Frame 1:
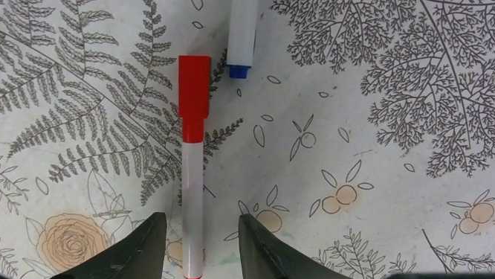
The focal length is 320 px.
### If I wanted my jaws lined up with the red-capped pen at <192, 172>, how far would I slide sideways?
left: 0.4 centimeters

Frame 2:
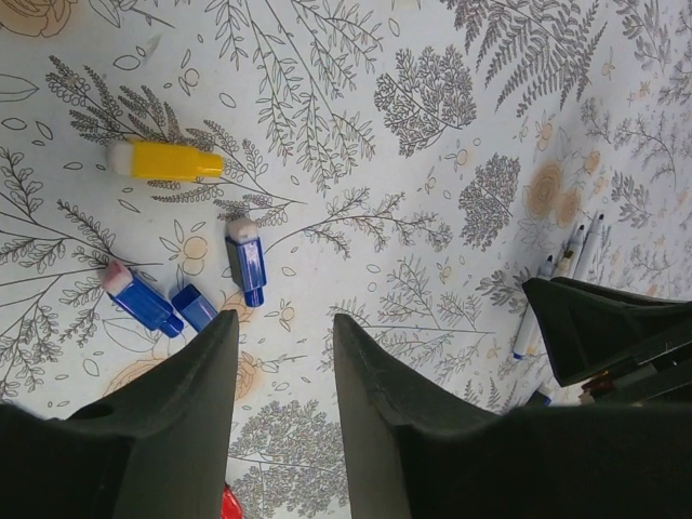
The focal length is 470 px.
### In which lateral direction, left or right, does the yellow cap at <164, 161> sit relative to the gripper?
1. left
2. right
1

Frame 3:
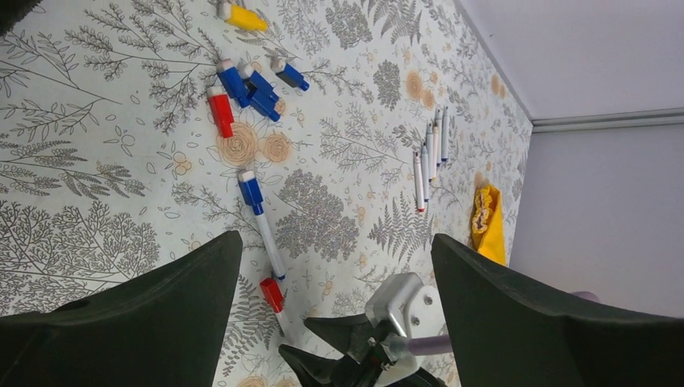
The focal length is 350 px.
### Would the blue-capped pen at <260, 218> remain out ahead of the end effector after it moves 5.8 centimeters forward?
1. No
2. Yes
2

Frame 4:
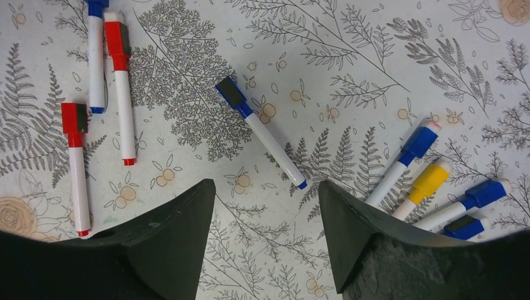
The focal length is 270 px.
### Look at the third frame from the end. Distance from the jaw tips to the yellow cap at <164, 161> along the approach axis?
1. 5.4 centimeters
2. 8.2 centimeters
1

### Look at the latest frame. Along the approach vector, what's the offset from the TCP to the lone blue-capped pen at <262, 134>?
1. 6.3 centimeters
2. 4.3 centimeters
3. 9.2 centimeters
1

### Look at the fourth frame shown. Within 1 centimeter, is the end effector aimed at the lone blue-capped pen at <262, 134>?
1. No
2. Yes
1

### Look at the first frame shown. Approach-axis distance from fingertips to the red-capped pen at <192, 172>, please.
1.1 centimeters

